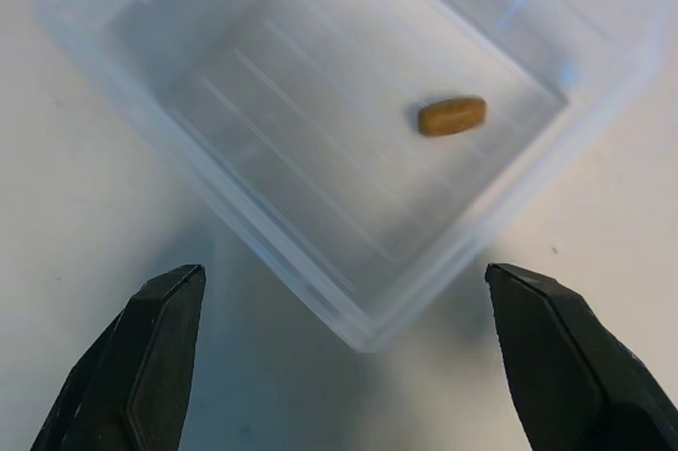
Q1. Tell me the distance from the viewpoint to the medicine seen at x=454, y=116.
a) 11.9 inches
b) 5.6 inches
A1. b) 5.6 inches

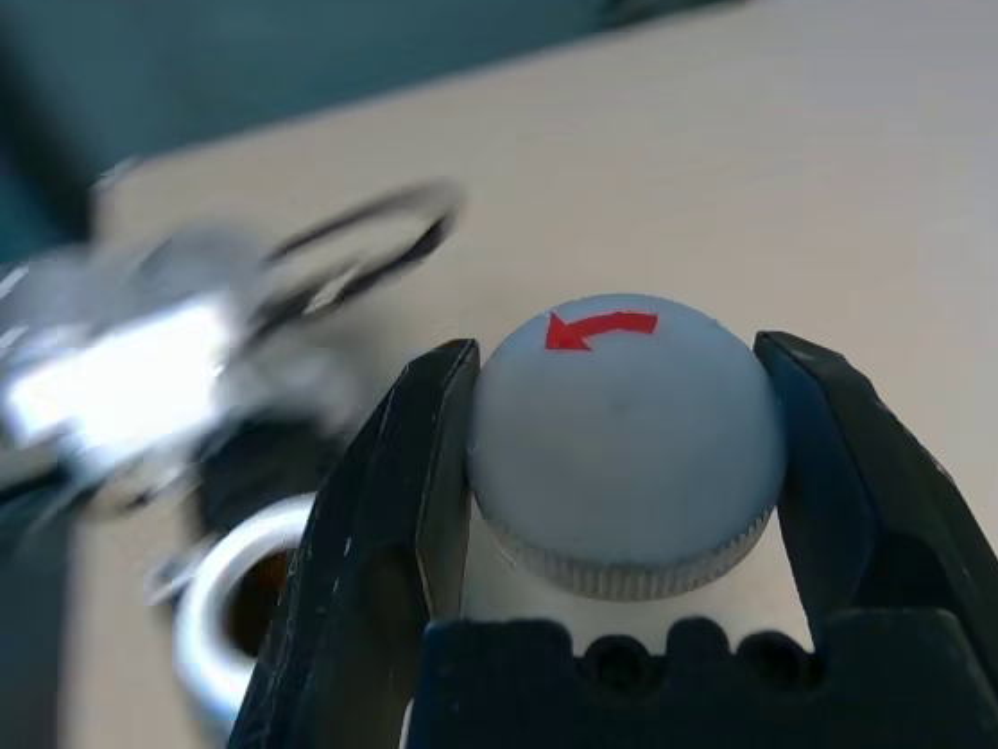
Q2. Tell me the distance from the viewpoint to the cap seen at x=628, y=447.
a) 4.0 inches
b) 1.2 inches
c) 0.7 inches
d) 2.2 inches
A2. a) 4.0 inches

